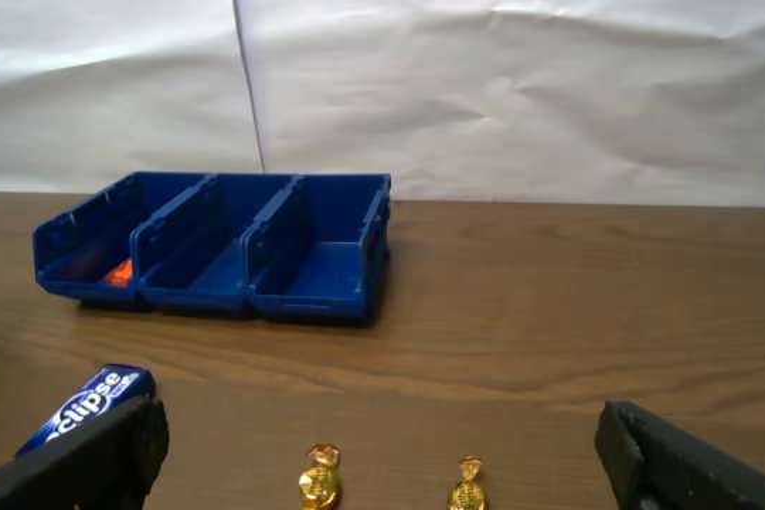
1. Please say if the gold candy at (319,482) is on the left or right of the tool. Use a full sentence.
To grasp the gold candy at (319,482), the jaws have to slide left.
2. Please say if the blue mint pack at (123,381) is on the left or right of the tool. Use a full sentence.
To grasp the blue mint pack at (123,381), the jaws have to slide left.
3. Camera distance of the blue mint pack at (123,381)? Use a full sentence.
The distance between the camera and the blue mint pack at (123,381) comes out to 315 millimetres.
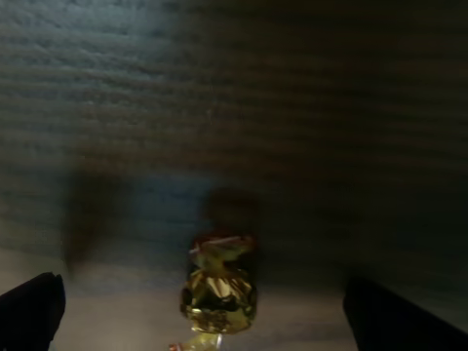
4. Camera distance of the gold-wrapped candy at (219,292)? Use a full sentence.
The distance between the camera and the gold-wrapped candy at (219,292) comes out to 87 millimetres.
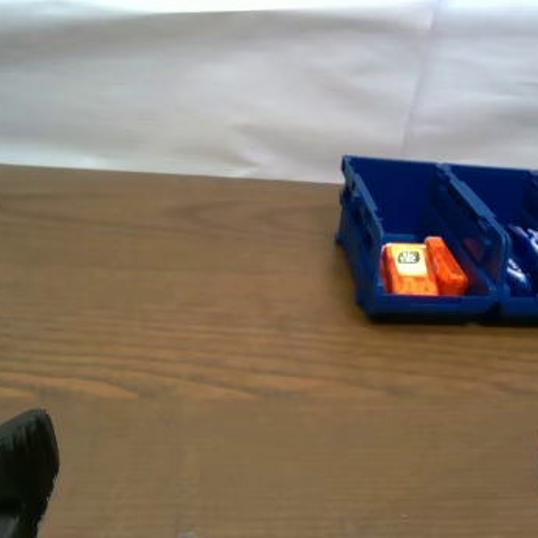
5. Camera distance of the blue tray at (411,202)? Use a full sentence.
The distance between the camera and the blue tray at (411,202) comes out to 504 millimetres.
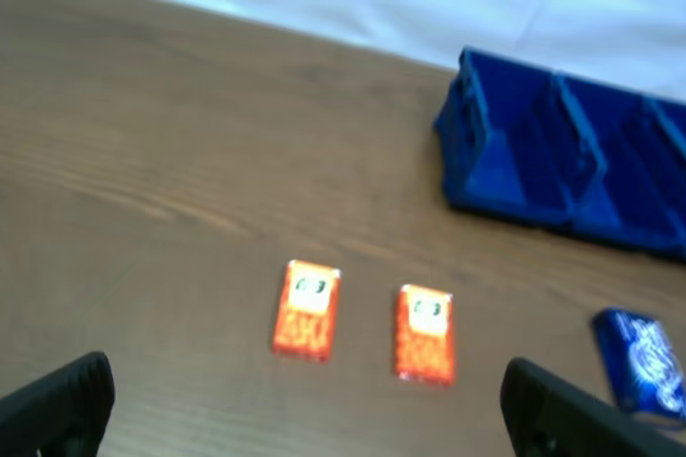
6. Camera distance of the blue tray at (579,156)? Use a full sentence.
The distance between the camera and the blue tray at (579,156) comes out to 339 millimetres.
